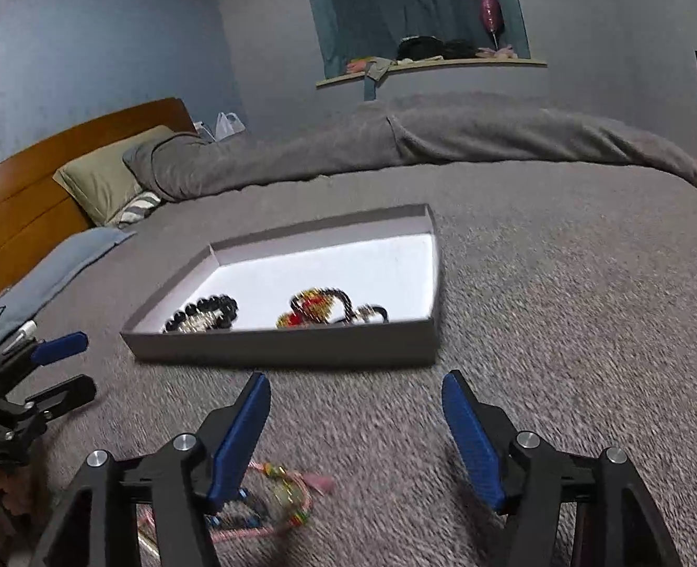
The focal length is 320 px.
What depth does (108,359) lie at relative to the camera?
28.8cm

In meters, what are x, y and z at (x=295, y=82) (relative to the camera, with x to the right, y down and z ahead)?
(-0.397, -1.501, 2.045)

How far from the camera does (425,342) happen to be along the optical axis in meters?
0.178

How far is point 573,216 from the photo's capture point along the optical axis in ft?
1.007

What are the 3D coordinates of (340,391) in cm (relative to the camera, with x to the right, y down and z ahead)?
(-0.5, 6.4, 18.4)

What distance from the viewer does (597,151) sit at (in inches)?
18.23

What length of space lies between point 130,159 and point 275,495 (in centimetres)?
142.3

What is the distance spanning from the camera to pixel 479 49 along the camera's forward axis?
6.027 feet

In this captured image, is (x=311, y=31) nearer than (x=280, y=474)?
No

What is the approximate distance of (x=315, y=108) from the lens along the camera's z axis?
2.125m

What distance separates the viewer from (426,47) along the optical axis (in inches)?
67.87

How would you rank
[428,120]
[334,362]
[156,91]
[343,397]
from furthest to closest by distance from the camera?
[156,91]
[428,120]
[334,362]
[343,397]

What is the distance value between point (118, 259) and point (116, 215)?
53.4 cm

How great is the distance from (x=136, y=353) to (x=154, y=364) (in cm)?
2.9

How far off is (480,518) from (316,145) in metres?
0.810

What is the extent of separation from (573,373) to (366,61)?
2.341 meters

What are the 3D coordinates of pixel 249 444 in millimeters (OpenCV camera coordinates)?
(-31, 50, 89)

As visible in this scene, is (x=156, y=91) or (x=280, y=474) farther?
(x=156, y=91)

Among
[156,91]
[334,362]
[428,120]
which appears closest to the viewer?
[334,362]

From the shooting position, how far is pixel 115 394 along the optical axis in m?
0.228

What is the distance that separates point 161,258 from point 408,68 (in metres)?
2.034

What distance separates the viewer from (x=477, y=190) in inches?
17.34

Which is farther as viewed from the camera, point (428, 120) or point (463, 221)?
point (428, 120)
